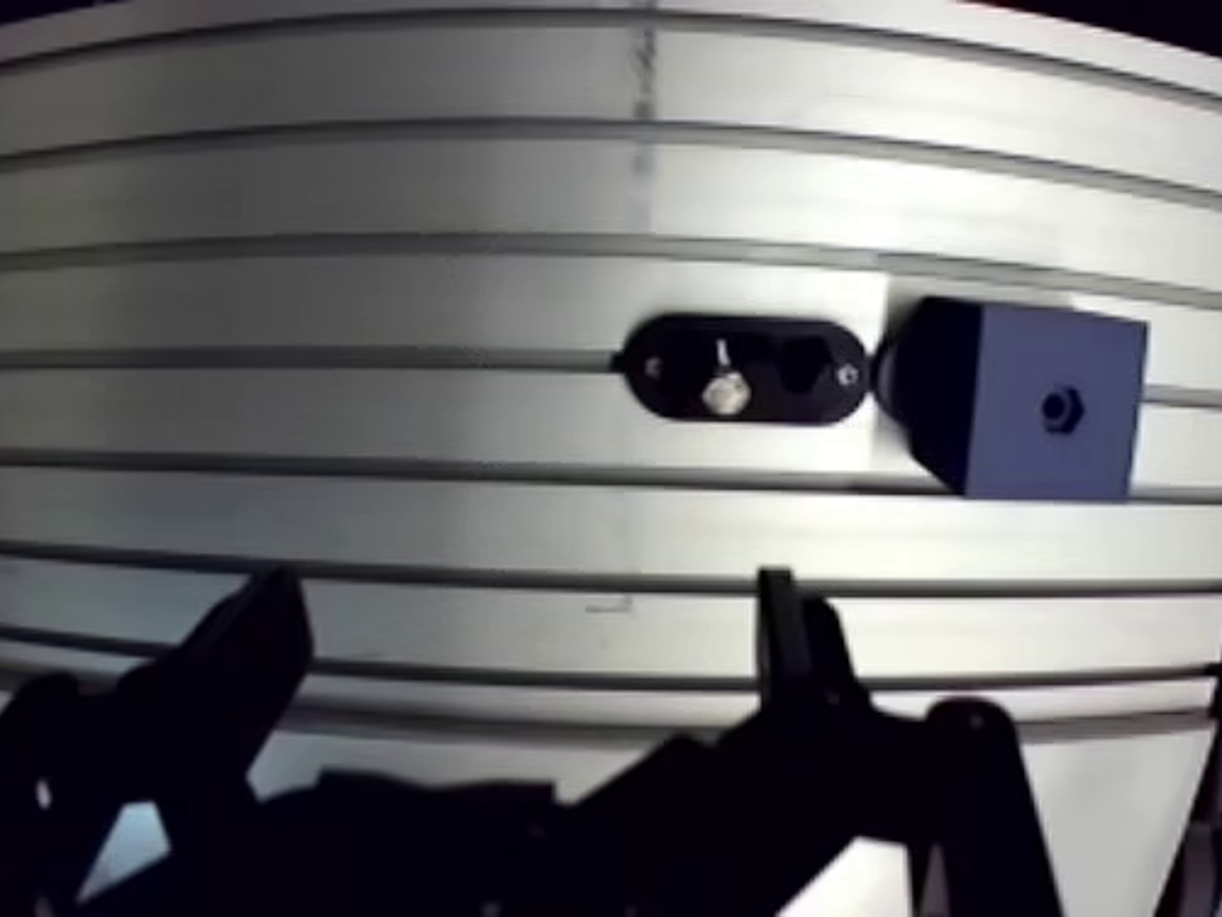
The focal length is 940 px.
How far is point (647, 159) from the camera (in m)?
0.38
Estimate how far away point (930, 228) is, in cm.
39.0
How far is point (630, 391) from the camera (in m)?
0.40
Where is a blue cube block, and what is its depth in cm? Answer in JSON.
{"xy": [1013, 381], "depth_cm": 33.8}
